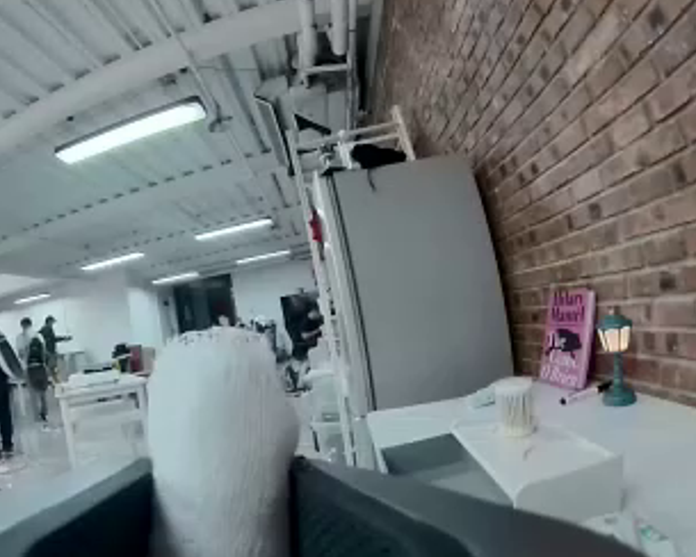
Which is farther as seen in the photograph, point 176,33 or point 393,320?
point 176,33

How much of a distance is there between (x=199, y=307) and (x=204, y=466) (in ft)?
15.089

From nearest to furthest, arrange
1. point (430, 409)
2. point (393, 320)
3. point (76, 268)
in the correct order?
point (430, 409)
point (393, 320)
point (76, 268)

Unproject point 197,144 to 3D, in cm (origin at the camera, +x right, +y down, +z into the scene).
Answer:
(-139.8, -134.8, 305.1)

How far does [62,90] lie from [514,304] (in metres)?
2.824

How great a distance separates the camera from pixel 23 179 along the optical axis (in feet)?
7.486

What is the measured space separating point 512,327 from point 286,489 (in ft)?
4.455

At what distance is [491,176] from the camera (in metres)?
1.251

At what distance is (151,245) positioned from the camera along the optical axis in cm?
365.6

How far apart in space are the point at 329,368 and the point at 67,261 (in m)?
3.397

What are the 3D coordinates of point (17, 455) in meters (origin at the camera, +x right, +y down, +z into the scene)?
(-3.021, 1.772, 2.041)

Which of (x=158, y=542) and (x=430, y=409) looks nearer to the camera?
(x=158, y=542)

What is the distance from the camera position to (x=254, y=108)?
2816 millimetres

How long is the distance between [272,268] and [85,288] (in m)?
2.477

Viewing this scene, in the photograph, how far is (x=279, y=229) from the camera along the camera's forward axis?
427.8 cm

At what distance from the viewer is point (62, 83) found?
1.659m

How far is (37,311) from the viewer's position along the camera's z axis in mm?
3054

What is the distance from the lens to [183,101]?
190.3 centimetres

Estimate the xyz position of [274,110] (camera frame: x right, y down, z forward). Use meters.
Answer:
(-0.490, -1.285, 2.476)

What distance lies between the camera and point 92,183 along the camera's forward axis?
113.65 inches

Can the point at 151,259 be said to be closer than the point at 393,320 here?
No

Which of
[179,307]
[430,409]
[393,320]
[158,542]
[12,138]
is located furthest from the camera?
[179,307]

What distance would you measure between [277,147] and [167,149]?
1.077 meters
